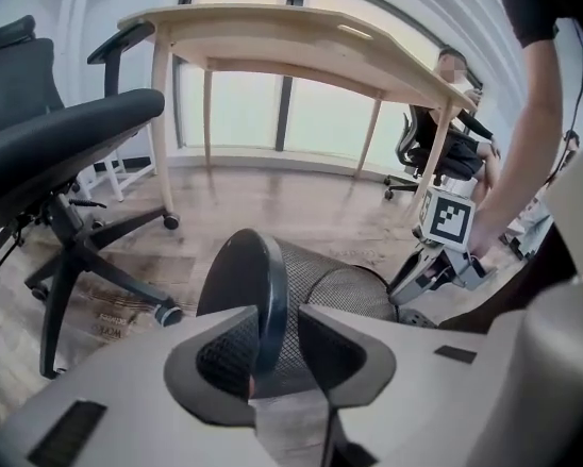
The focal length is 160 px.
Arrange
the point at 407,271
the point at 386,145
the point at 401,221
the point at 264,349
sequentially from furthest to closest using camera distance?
the point at 386,145 → the point at 401,221 → the point at 407,271 → the point at 264,349

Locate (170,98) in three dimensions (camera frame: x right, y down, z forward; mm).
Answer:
(-999, -1147, 876)

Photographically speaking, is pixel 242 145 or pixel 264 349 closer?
pixel 264 349

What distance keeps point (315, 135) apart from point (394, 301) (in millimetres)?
1573

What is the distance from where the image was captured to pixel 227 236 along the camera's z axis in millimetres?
576

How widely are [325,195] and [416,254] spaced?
2.549 feet

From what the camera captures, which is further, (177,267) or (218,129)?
(218,129)

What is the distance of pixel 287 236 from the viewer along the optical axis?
63.5 centimetres

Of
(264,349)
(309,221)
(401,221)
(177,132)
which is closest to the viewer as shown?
(264,349)

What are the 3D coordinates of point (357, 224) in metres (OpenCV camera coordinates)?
(0.335, -0.041, 0.782)

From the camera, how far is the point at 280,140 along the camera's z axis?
4.411ft

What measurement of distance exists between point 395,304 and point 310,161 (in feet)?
4.08

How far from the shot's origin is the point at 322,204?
0.88 meters

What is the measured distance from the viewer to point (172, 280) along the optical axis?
0.40 m

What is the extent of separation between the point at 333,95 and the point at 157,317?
183.5 cm

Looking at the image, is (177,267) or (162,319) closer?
(162,319)

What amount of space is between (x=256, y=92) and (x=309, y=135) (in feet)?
2.03

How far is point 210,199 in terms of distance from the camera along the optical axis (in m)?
0.75

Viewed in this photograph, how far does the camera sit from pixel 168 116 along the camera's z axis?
3.063 ft

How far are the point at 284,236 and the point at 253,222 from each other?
0.487 ft

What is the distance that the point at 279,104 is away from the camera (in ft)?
3.81

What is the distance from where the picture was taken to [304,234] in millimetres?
661

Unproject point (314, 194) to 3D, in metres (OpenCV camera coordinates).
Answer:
(0.142, -0.242, 0.966)
